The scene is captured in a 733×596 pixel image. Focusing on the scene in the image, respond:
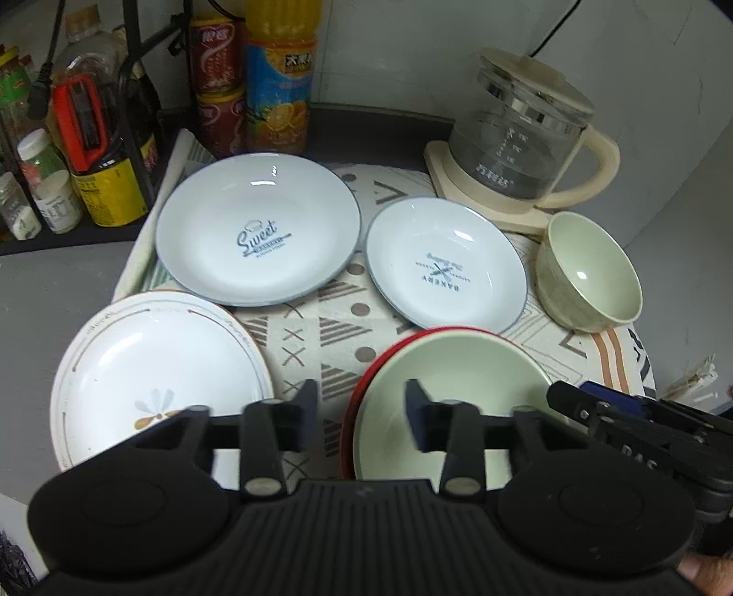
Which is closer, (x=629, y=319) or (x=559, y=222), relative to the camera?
(x=629, y=319)

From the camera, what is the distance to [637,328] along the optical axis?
0.829 m

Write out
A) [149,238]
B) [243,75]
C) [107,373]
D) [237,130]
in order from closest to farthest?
[107,373] < [149,238] < [243,75] < [237,130]

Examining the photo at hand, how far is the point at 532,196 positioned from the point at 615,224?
64.0cm

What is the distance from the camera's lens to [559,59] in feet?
1.202

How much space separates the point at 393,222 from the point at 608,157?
287 mm

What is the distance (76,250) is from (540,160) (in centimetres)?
55.9

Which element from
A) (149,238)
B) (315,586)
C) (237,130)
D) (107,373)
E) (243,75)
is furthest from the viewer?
(237,130)

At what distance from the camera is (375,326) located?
0.317 meters

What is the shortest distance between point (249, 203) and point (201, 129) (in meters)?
0.141

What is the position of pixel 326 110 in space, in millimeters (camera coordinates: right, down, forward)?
(-53, -280, 431)

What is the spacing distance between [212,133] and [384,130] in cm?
24.5

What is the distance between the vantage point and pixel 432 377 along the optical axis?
0.694ft

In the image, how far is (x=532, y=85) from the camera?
0.261 metres

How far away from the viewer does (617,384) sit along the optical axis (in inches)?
13.19

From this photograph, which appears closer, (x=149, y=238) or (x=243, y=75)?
(x=149, y=238)

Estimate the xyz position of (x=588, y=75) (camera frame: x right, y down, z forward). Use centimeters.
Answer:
(38.1, -39.1, 38.2)

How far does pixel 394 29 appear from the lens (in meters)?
0.340

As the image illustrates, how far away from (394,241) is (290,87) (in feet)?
0.703

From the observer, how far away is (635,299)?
0.318 m

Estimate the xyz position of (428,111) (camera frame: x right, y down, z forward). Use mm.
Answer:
(101, -304, 464)

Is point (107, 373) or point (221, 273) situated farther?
point (221, 273)

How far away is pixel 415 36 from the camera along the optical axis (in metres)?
0.352
